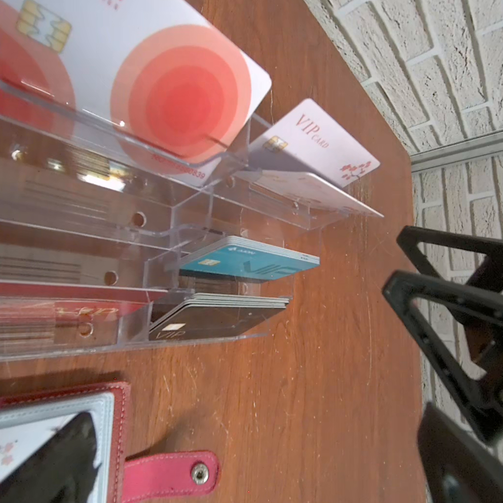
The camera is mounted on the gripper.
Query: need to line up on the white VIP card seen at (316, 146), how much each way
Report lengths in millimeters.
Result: 35 mm to the right, 49 mm up
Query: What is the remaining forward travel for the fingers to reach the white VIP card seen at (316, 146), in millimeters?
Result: around 121 mm
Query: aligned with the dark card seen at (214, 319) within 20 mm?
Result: no
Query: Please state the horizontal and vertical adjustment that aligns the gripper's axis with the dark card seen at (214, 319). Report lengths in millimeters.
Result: 24 mm to the left, 40 mm down
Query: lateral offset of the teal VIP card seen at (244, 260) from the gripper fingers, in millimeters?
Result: 6 mm to the left
